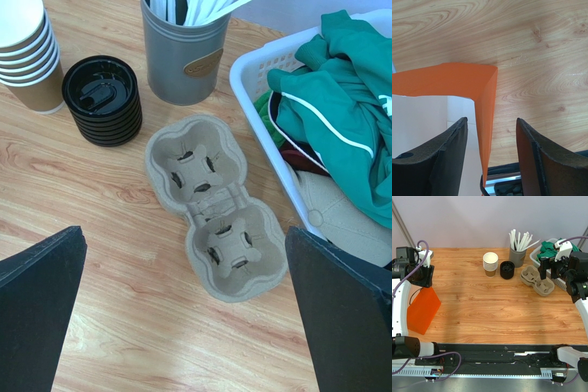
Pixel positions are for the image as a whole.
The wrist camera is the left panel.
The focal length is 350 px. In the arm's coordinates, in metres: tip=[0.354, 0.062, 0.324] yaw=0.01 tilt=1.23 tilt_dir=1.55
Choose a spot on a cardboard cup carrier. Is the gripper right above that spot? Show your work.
Cardboard cup carrier: pixel (215, 204)
Going straight down, the gripper lands at: (169, 292)
Gap right in the image ≈ 0.046 m
Gap up in the image ≈ 0.085 m
Image right, in the arm's axes = (cos(yaw), sin(yaw)) = (cos(0.01), sin(0.01)) = (1.000, 0.010)
Image up, in the arm's axes = (-sin(yaw), cos(yaw)) = (-0.010, 1.000)
Move = gap right · image right + gap up · image up = 0.046 · (1.000, 0.010) + 0.085 · (-0.010, 1.000) = (0.045, 0.085) m
New position = tip + move = (0.354, 0.062) + (0.045, 0.085) = (0.399, 0.147) m
Length of the move = √(0.045² + 0.085²) = 0.096 m
Lined up (within 0.02 m)? 0.096 ≥ 0.02, so no
